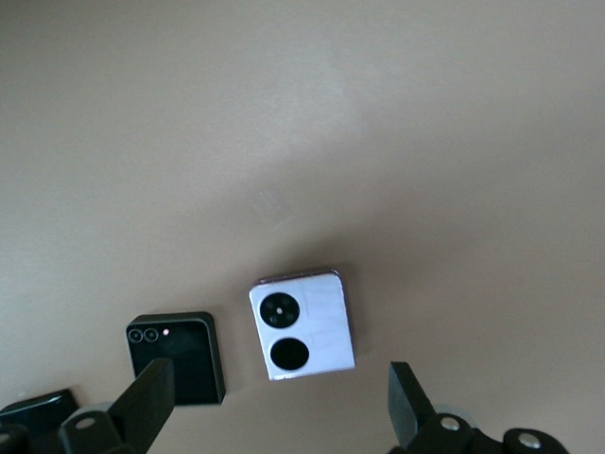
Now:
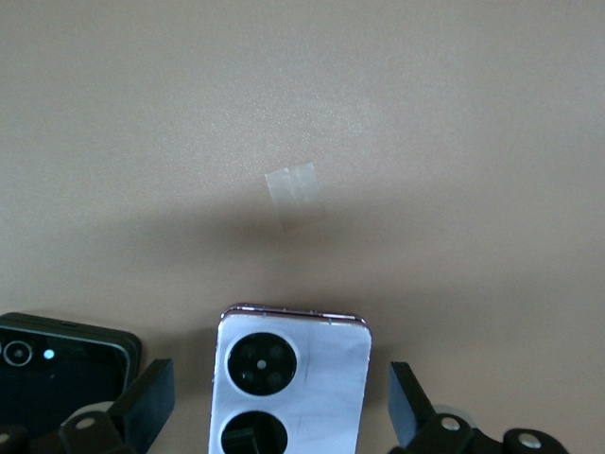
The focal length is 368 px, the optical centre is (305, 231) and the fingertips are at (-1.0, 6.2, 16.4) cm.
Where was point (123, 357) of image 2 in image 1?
[204, 325]
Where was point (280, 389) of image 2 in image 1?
[294, 322]
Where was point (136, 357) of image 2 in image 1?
[211, 322]
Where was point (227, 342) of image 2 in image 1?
[256, 303]
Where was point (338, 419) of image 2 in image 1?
[335, 332]
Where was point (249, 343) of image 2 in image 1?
[268, 301]
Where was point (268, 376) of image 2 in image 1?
[286, 316]
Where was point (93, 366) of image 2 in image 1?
[190, 333]
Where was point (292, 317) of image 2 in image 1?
[289, 279]
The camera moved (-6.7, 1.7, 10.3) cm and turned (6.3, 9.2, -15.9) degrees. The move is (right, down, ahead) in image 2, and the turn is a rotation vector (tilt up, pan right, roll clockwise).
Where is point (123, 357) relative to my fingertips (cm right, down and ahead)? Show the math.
Same point in image 1: (204, 325)
Lens distortion: small
Corrected for the turn = (204, 325) rotated by (-6.3, -9.2, 15.9) degrees = (102, 333)
Shift in y = 333 - 357 = -24 px
Pixels from centre = 333 - 231 = 102 px
Depth = (focal length * move down - pixels from centre * move ahead) / shift = (368 * 1.7 - 102 * 10.3) / (-24) = (625.6 - 1050.6) / (-24) = -425 / (-24) = 17.7 cm
Right of the camera: about -8.9 cm
Down from the camera: about 6.2 cm
From the fingertips = (right, down, depth) - fingertips = (-8.9, 6.2, 17.7) - (-1.0, 6.2, 16.4) = (-7.9, 0.0, 1.3) cm
Is that point where the fingertips would close? no
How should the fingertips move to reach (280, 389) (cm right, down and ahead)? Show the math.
Same point in image 1: (294, 322)
Lens distortion: small
Corrected for the turn = (294, 322) rotated by (-6.3, -9.2, 15.9) degrees = (201, 353)
Shift in x = 201 - 280 = -79 px
Pixels from centre = 201 - 305 = -104 px
Depth = (focal length * move right - pixels from centre * move ahead) / shift = (368 * (-6.7) - (-104) * 10.3) / (-79) = (-2465.6 - (-1071.2)) / (-79) = -1394.4 / (-79) = 17.7 cm
Right of the camera = (x - centre x) * depth / focal length = (280 - 305) * 17.7 / 368 = -1.2 cm
Down from the camera = (y - centre y) * depth / focal length = (389 - 231) * 17.7 / 368 = 7.6 cm
From the fingertips = (right, down, depth) - fingertips = (-1.2, 7.6, 17.7) - (-1.0, 6.2, 16.4) = (-0.2, 1.4, 1.3) cm
Is that point where the fingertips would close? maybe
